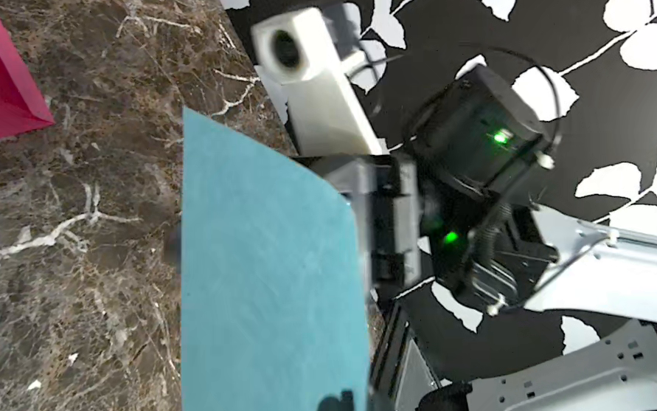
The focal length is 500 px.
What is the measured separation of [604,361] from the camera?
0.45 meters

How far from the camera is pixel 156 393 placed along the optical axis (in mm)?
405

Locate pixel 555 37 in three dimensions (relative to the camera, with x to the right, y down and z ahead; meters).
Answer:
(0.338, -0.235, 0.690)

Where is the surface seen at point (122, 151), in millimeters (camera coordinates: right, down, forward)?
(-185, -49, 460)

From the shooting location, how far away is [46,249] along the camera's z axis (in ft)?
1.20

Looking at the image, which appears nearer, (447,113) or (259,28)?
(259,28)

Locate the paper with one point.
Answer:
[273,305]

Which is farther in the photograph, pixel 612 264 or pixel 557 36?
pixel 557 36

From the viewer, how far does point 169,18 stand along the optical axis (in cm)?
60.7

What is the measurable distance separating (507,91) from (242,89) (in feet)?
1.62

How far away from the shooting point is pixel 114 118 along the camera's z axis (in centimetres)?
46.9

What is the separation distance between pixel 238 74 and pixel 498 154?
1.647 feet

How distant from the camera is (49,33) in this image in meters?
0.44

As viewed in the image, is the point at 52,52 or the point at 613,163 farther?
the point at 613,163

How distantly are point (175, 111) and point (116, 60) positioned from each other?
0.08 m

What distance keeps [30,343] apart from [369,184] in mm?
243

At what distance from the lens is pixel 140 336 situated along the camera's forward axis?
409 mm

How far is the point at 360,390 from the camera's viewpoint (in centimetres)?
9.2
